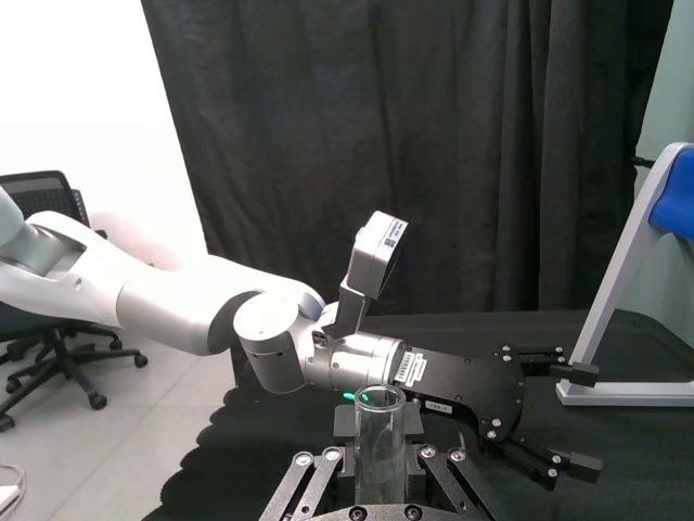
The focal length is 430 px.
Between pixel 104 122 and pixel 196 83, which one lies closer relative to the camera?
pixel 196 83

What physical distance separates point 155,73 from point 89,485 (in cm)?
170.3

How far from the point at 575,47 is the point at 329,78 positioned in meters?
0.608

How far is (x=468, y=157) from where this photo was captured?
1051 mm

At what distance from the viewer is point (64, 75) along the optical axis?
6.693ft

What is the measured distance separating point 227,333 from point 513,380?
0.264m

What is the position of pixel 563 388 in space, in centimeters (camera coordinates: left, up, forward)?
(-23.9, -13.6, 47.7)

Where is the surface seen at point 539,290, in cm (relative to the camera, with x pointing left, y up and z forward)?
(-36.5, -4.4, 82.5)

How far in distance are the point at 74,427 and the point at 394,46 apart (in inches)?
70.50

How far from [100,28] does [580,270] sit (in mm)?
2225

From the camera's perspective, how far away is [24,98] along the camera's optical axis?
2124mm

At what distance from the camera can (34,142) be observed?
2.208 m

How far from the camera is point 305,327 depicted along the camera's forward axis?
0.368m

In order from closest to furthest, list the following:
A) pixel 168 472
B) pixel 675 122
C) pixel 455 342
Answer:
pixel 455 342, pixel 675 122, pixel 168 472

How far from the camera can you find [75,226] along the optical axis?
0.486 m

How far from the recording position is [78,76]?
2.027m

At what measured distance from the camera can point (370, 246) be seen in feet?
0.844

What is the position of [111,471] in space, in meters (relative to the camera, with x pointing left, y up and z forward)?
(0.807, -0.687, 1.422)

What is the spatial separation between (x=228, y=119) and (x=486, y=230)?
2.593 ft

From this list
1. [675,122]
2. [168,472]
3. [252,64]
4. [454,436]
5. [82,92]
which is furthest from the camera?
[82,92]

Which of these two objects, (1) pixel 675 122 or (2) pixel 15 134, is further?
(2) pixel 15 134

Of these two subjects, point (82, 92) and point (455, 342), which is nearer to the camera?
point (455, 342)

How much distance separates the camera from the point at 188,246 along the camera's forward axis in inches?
88.09
